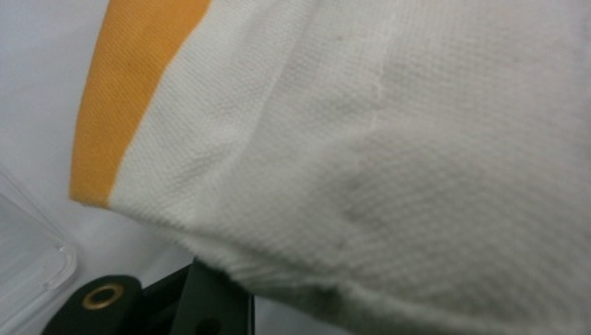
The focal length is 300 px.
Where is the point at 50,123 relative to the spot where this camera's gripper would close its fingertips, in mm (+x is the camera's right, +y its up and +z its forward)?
(-134, 29, 39)

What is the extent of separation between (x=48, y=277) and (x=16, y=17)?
0.606ft

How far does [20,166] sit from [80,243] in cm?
5.2

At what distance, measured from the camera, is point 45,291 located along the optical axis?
110 millimetres

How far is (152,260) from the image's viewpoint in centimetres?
12.1

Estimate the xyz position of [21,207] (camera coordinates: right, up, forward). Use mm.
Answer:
(-115, -17, 126)

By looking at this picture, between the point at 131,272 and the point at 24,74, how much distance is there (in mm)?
139

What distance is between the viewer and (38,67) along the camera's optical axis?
0.173 meters

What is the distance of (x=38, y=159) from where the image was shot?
0.457 ft

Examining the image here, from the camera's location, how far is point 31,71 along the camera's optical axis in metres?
0.171

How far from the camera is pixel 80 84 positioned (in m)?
0.169

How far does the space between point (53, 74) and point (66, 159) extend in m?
0.065

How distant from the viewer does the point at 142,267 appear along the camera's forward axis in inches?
4.69

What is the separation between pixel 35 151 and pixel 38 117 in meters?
0.022

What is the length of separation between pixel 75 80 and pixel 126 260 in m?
0.116

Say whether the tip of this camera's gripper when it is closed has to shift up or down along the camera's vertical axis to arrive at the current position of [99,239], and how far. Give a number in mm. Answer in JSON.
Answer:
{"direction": "down", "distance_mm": 23}

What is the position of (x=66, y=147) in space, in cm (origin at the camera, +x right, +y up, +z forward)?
(-11.0, 1.0, 14.5)

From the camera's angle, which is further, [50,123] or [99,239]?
[50,123]

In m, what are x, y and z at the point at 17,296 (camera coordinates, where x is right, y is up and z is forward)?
(-0.099, -0.046, 0.108)

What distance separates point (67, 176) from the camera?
0.136 meters

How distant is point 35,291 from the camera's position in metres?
0.109
